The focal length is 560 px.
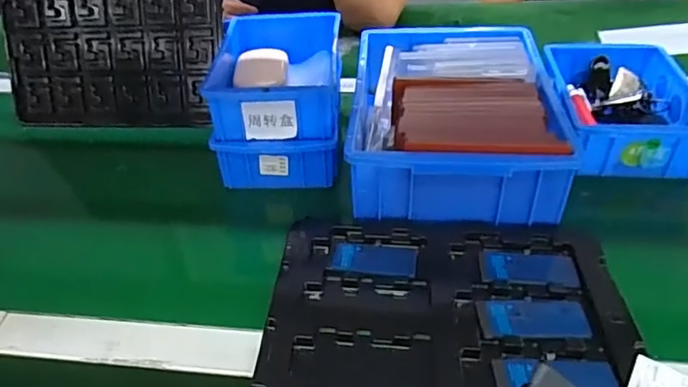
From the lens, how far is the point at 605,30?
0.871 meters

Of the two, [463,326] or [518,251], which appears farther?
[518,251]

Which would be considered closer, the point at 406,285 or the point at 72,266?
the point at 406,285

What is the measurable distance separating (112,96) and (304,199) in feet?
1.012

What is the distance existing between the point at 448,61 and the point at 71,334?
0.481 meters

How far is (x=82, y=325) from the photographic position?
1.504 feet

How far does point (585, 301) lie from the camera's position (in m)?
0.462

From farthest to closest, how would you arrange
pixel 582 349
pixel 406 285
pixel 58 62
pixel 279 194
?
pixel 58 62 > pixel 279 194 > pixel 406 285 > pixel 582 349

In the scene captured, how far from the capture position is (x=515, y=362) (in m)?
0.419

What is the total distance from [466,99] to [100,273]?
481mm

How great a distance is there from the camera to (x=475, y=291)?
1.551ft

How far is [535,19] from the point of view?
0.909 meters

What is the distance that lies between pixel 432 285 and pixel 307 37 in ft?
1.165

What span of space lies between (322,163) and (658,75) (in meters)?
0.421

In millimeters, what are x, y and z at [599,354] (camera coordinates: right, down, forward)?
(183, 116, 424)

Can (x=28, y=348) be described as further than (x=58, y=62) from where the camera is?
No

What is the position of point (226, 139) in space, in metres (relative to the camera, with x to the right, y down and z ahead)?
(-0.122, -0.056, 0.563)

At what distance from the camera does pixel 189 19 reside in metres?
0.674

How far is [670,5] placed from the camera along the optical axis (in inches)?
36.09

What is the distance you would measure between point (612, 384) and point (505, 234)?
0.536 ft

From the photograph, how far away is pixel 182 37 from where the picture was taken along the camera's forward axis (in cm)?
68.2

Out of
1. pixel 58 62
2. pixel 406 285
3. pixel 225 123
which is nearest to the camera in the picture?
pixel 406 285

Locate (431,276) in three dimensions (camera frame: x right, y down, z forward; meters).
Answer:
(0.074, 0.071, 0.486)
